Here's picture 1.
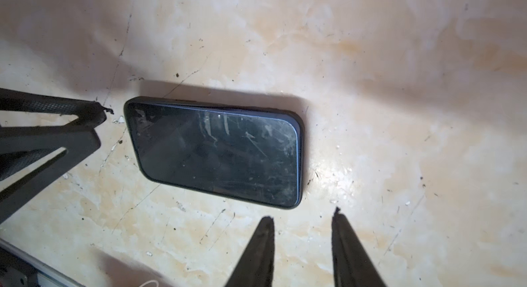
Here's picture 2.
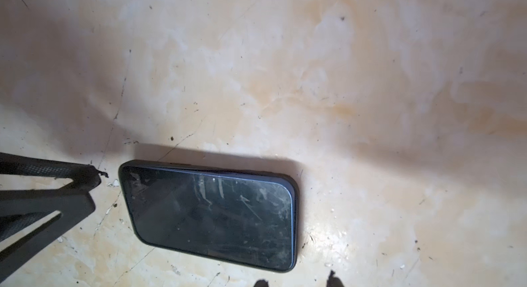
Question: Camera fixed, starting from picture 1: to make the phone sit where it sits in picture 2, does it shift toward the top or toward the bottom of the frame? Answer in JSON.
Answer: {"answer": "toward the bottom"}

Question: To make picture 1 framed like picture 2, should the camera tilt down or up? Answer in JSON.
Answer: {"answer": "up"}

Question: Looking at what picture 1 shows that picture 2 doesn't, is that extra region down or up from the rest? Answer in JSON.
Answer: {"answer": "down"}

